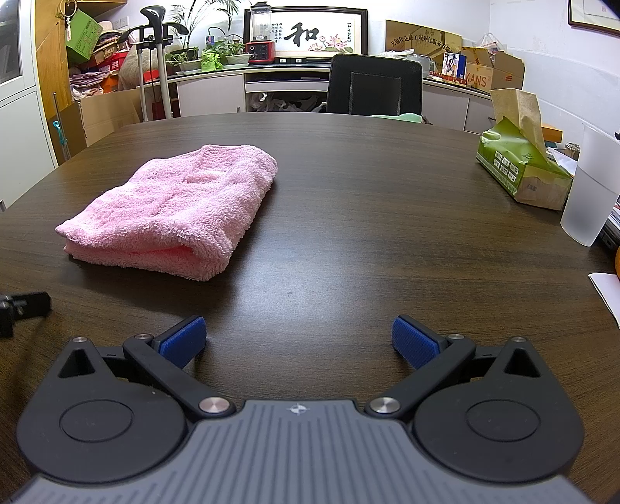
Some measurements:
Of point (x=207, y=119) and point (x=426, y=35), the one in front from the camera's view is point (x=207, y=119).
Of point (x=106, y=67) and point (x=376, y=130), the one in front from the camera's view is point (x=376, y=130).
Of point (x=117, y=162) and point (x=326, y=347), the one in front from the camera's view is point (x=326, y=347).
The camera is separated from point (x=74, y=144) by 1.149 metres.
